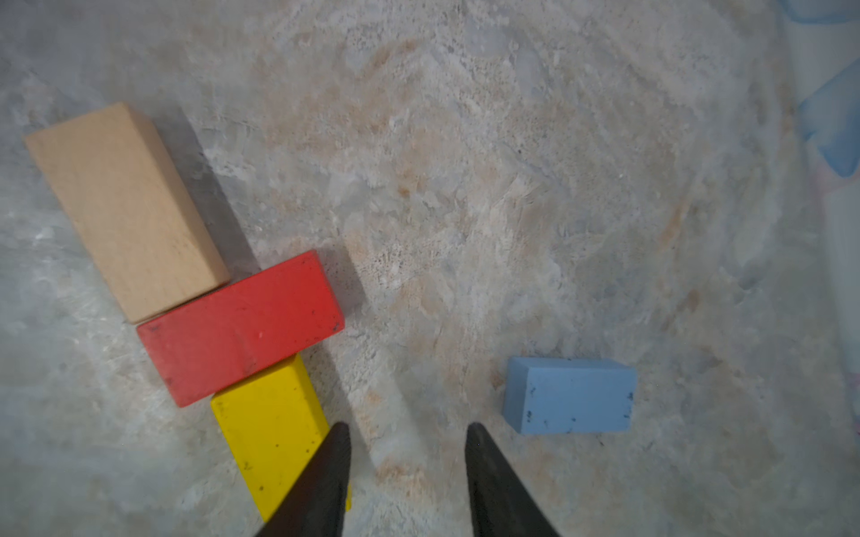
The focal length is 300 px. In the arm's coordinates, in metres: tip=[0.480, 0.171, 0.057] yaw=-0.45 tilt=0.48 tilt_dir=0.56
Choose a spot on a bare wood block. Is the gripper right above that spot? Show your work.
Bare wood block: at (103, 159)
Going straight down, the gripper lands at: (389, 384)
Gap right in the picture ~ -0.091 m
Gap up in the picture ~ 0.080 m
Picture right, in the arm's axes = (cos(yaw), sin(yaw)) = (cos(-0.45), sin(-0.45)) = (0.900, -0.435)
Picture up, in the arm's axes = (-sin(yaw), cos(yaw)) = (0.435, 0.900)
Move = gap right * picture right + gap up * picture up = -0.091 * (0.900, -0.435) + 0.080 * (0.435, 0.900) = (-0.047, 0.112) m
Goal = tip + move = (0.480, 0.171) + (-0.047, 0.112) = (0.433, 0.283) m
Length of the move = sqrt((-0.047)**2 + 0.112**2) = 0.121 m
Lined up (within 0.02 m)? 0.121 >= 0.02, so no
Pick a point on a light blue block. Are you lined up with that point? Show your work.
Light blue block: at (562, 396)
Going straight down, the gripper lands at: (389, 384)
Gap right in the picture ~ 0.079 m
Gap up in the picture ~ -0.006 m
Picture right, in the arm's axes = (cos(yaw), sin(yaw)) = (cos(-0.45), sin(-0.45)) = (0.900, -0.435)
Picture up, in the arm's axes = (-sin(yaw), cos(yaw)) = (0.435, 0.900)
Move = gap right * picture right + gap up * picture up = 0.079 * (0.900, -0.435) + (-0.006) * (0.435, 0.900) = (0.068, -0.040) m
Goal = tip + move = (0.480, 0.171) + (0.068, -0.040) = (0.548, 0.131) m
Length of the move = sqrt(0.068**2 + (-0.040)**2) = 0.079 m
Lined up (within 0.02 m)? 0.079 >= 0.02, so no
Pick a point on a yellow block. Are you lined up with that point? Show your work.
Yellow block: at (267, 411)
Going straight down, the gripper lands at: (389, 384)
Gap right in the picture ~ -0.047 m
Gap up in the picture ~ 0.001 m
Picture right, in the arm's axes = (cos(yaw), sin(yaw)) = (cos(-0.45), sin(-0.45)) = (0.900, -0.435)
Picture up, in the arm's axes = (-sin(yaw), cos(yaw)) = (0.435, 0.900)
Move = gap right * picture right + gap up * picture up = -0.047 * (0.900, -0.435) + 0.001 * (0.435, 0.900) = (-0.042, 0.021) m
Goal = tip + move = (0.480, 0.171) + (-0.042, 0.021) = (0.438, 0.192) m
Length of the move = sqrt((-0.042)**2 + 0.021**2) = 0.047 m
Lined up (within 0.02 m)? 0.047 >= 0.02, so no
